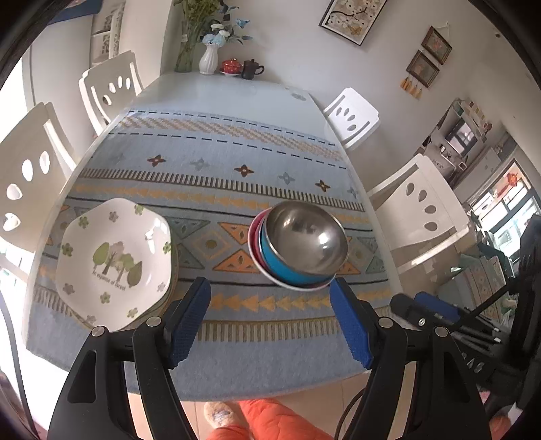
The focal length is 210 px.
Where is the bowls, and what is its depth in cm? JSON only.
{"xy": [300, 248], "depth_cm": 29.1}
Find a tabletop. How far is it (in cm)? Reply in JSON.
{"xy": [236, 91], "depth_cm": 72.2}
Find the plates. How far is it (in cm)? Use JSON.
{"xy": [114, 260], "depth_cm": 23.4}
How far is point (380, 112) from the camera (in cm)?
110.3
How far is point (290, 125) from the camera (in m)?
0.656
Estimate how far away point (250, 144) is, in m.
0.515
